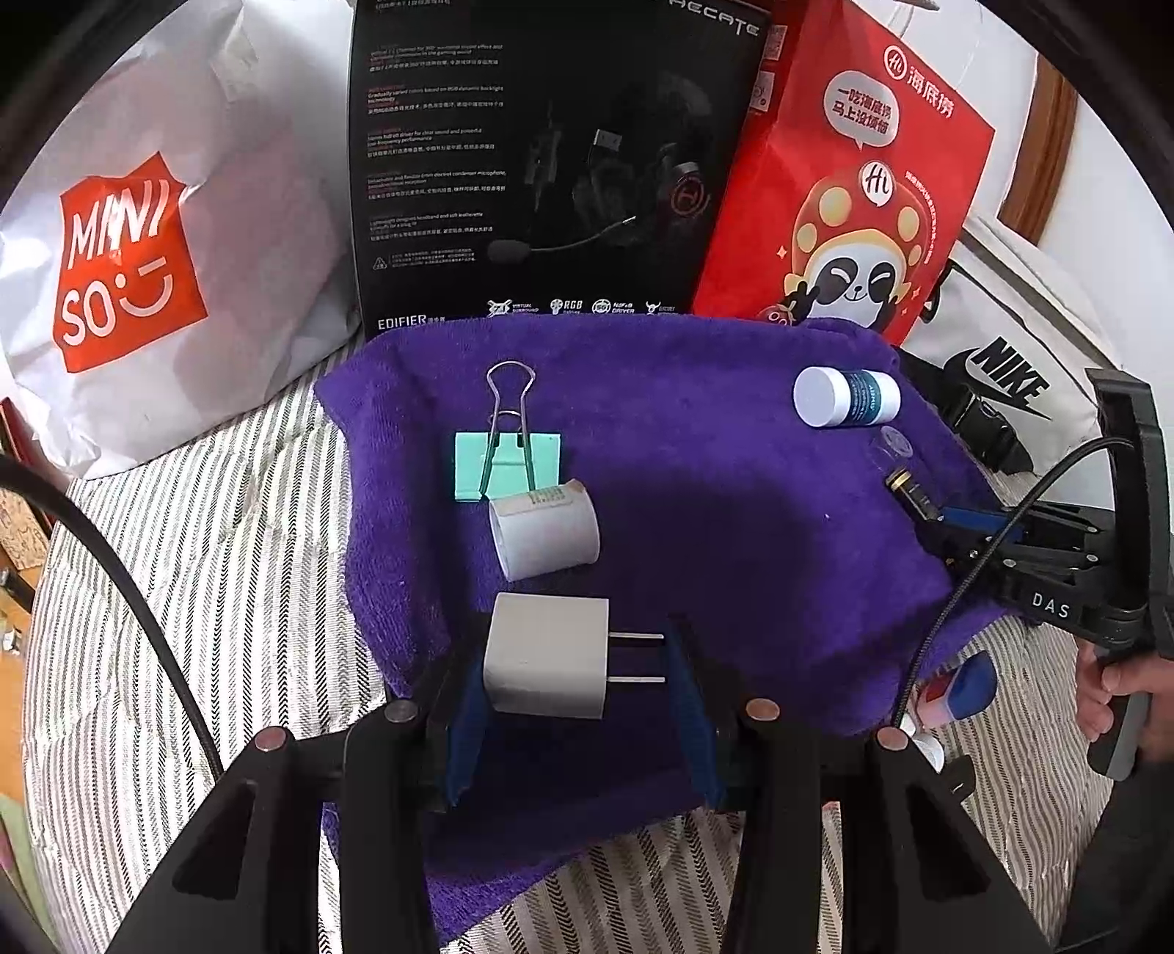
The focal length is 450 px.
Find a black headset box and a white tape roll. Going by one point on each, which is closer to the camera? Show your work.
Black headset box: pixel (543, 161), depth: about 17.5 cm
White tape roll: pixel (545, 529), depth: about 14.1 cm
Compare the depths: 14.1 < 17.5
Closer to the camera: white tape roll
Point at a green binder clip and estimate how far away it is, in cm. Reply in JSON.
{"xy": [507, 461], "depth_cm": 17.0}
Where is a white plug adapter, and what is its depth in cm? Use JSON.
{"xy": [547, 654], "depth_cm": 9.9}
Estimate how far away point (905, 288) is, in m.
0.263
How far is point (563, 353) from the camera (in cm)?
21.2
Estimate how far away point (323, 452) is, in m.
0.187
